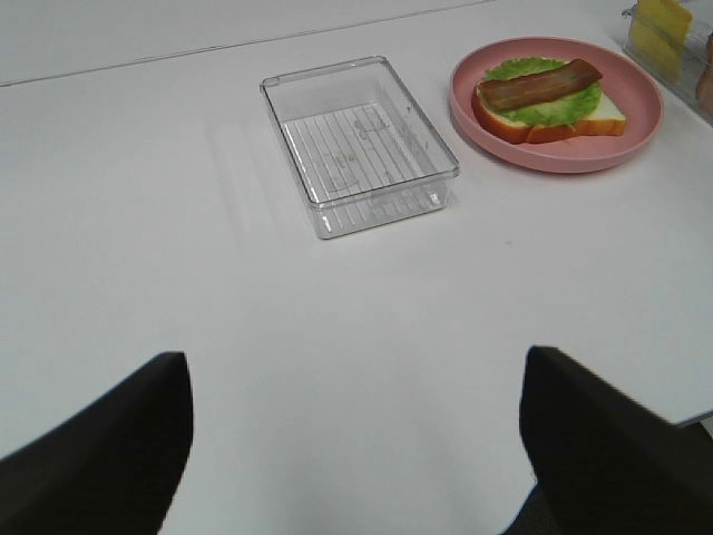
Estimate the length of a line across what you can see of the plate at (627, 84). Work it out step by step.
Real span ~ 20.4 cm
Opposite edges: (451, 94), (662, 116)
Apparent span = sqrt((662 - 451)**2 + (116 - 94)**2) = 212 px
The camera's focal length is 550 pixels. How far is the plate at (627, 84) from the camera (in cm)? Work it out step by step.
Distance from the camera = focal length * real span / apparent span = 550 * 20.4 / 212 = 52.9 cm
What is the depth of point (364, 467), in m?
0.35
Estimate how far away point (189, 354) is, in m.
0.41
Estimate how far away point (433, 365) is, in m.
0.40
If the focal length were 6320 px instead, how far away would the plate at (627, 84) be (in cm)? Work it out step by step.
Distance from the camera = focal length * real span / apparent span = 6320 * 20.4 / 212 = 608.2 cm
